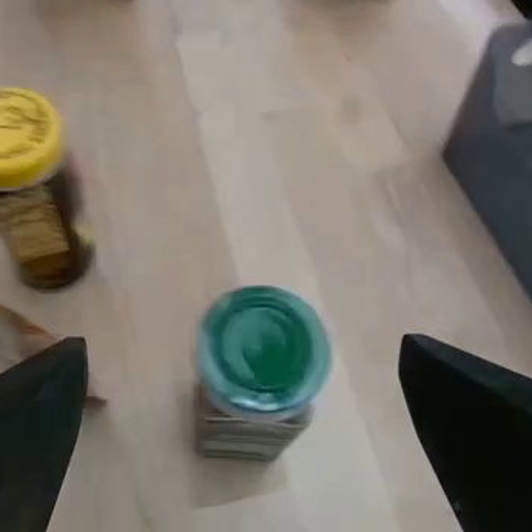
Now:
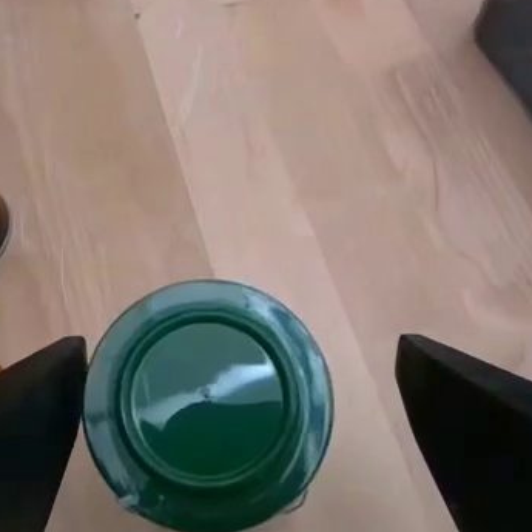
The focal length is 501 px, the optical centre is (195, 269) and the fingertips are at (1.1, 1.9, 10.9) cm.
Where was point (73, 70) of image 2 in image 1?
[147, 150]
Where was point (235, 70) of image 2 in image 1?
[268, 161]
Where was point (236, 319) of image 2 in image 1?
[283, 308]
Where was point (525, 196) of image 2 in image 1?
[470, 271]
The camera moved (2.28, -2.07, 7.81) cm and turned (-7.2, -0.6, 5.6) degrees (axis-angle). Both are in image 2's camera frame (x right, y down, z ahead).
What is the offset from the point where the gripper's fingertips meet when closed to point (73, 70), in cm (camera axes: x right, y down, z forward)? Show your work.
Match in image 1: (147, 150)
Lens distortion: small
With the camera's turn undone = (147, 150) rotated by (7.2, 0.6, -5.6) degrees = (136, 87)
Disparity in x = 136 - 73 = 63 px
Pixels from centre = 136 - 195 = -59 px
Depth = (focal length * move right - pixels from centre * move ahead) / disparity = (501 * 2.28 - (-59) * 7.81) / 63 = (1142.28 - (-460.79)) / 63 = 1603.07 / 63 = 25.4 cm
Right of the camera = (x - centre x) * depth / focal length = (73 - 195) * 25.4 / 501 = -6.2 cm
Down from the camera = (y - centre y) * depth / focal length = (70 - 269) * 25.4 / 501 = -10.1 cm
Offset = (right, down, depth) - fingertips = (-6.2, -10.1, 25.4) - (1.1, 1.9, 10.9) = (-7.3, -12.0, 14.5) cm
Between the fingers? no
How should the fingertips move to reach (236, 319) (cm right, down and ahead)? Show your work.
Match in image 1: (283, 308)
Lens distortion: small
With the camera's turn undone = (283, 308) rotated by (7.2, 0.6, -5.6) degrees = (289, 236)
Disparity in y = 236 - 319 = -83 px
Pixels from centre = 236 - 269 = -33 px
Depth = (focal length * move down - pixels from centre * move ahead) / disparity = (501 * (-2.07) - (-33) * 7.81) / (-83) = (-1037.07 - (-257.73)) / (-83) = -779.34 / (-83) = 9.4 cm
Right of the camera = (x - centre x) * depth / focal length = (236 - 195) * 9.4 / 501 = 0.8 cm
Down from the camera = (y - centre y) * depth / focal length = (319 - 269) * 9.4 / 501 = 0.9 cm
Offset = (right, down, depth) - fingertips = (0.8, 0.9, 9.4) - (1.1, 1.9, 10.9) = (-0.3, -1.0, -1.5) cm
Between the fingers? maybe
